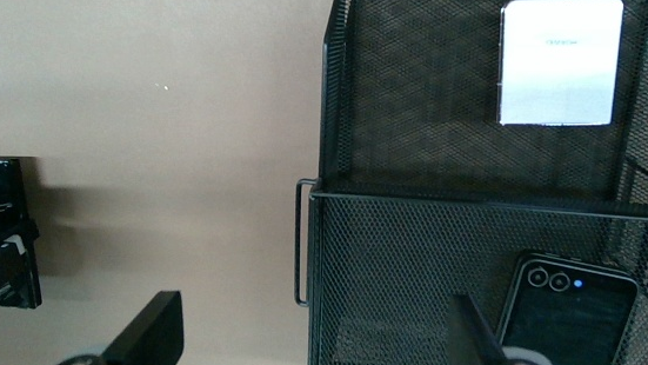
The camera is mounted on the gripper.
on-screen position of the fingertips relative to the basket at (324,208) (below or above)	below
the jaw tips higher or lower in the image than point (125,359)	higher
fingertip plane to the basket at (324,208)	12.1cm
